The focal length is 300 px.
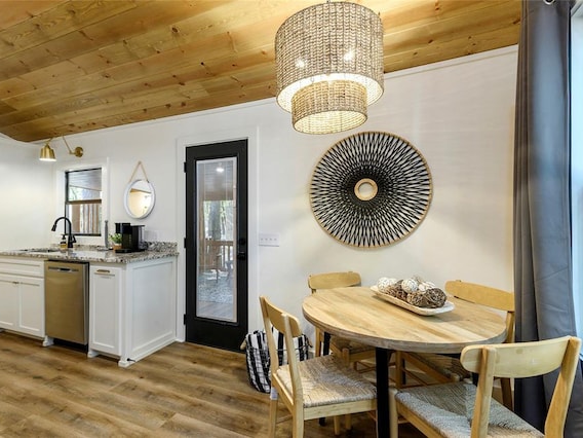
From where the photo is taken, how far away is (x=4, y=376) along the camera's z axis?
230cm

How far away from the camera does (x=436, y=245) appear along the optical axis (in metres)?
2.29

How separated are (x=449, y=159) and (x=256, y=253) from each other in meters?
1.77

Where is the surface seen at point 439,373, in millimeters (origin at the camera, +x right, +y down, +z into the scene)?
(809, 847, 1667)

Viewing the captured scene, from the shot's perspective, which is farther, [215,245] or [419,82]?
[215,245]

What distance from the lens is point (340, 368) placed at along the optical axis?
1.57m

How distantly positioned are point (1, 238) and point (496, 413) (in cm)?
475

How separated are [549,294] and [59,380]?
3221 millimetres

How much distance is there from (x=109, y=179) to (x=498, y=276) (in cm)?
395

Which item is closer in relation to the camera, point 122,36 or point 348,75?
point 348,75

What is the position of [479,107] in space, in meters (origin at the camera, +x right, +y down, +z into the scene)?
(1.35, -0.80, 2.20)

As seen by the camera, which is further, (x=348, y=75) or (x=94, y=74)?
(x=94, y=74)

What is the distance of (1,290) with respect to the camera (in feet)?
10.5

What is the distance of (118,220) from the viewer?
3.42 m

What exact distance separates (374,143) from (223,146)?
1.44 metres

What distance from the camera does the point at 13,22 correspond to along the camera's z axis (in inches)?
85.6

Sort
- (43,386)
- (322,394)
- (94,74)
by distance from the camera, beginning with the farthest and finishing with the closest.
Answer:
1. (94,74)
2. (43,386)
3. (322,394)

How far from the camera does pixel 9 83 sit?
2.86m

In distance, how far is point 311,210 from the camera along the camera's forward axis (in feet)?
8.57

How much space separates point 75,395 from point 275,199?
83.7 inches

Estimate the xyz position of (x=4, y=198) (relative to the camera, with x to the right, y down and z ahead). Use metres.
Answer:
(-3.41, -0.24, 3.39)

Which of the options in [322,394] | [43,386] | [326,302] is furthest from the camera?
[43,386]

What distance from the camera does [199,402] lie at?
2031 mm
